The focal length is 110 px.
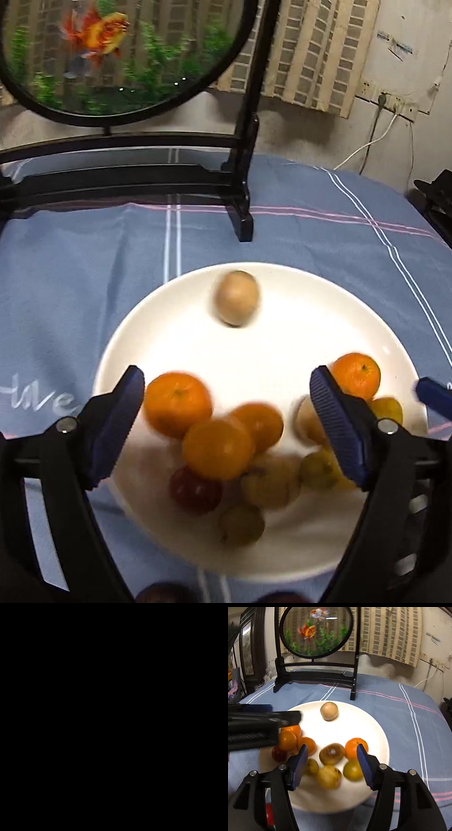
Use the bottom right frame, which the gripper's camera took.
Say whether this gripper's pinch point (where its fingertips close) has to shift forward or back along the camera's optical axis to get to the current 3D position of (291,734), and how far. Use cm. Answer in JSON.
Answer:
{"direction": "forward", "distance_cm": 3.7}

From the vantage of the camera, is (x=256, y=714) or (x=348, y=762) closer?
(x=256, y=714)

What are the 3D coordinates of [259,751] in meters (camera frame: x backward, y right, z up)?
(-0.153, -0.153, -0.064)

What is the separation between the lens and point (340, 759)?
0.157 m

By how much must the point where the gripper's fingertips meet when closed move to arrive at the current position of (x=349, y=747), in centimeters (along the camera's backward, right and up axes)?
(-5.0, 2.4, -1.3)

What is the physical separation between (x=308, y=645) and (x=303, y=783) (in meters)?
0.434

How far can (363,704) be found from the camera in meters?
0.332

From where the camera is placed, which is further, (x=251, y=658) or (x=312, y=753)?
(x=251, y=658)

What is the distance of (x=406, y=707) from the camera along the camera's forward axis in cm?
31.8

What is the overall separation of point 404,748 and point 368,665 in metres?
0.898

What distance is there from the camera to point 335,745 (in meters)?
0.165

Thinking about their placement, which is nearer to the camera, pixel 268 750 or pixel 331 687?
pixel 268 750

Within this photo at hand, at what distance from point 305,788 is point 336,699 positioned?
0.934ft

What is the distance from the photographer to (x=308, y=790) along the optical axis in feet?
0.463

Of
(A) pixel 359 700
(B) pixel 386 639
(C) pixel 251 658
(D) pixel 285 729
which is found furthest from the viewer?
(C) pixel 251 658

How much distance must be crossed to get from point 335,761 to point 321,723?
119mm

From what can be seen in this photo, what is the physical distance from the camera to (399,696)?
1.220 ft

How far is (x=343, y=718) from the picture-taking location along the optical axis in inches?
10.33

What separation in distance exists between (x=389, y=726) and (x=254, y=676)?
1.665 meters

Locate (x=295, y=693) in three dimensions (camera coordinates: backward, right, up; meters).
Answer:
(-0.362, -0.163, 0.094)

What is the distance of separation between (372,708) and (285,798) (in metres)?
0.313

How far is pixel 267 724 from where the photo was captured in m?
0.061

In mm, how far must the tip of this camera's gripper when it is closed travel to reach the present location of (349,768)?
47

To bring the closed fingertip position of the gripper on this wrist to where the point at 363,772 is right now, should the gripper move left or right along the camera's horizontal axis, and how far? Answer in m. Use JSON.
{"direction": "right", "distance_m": 0.030}

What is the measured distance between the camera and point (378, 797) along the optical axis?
0.049 m

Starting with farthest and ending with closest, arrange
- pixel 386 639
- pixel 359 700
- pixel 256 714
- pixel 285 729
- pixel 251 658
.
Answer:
pixel 251 658 → pixel 386 639 → pixel 359 700 → pixel 285 729 → pixel 256 714

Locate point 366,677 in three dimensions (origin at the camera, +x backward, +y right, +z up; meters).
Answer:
(-0.499, 0.139, 0.209)
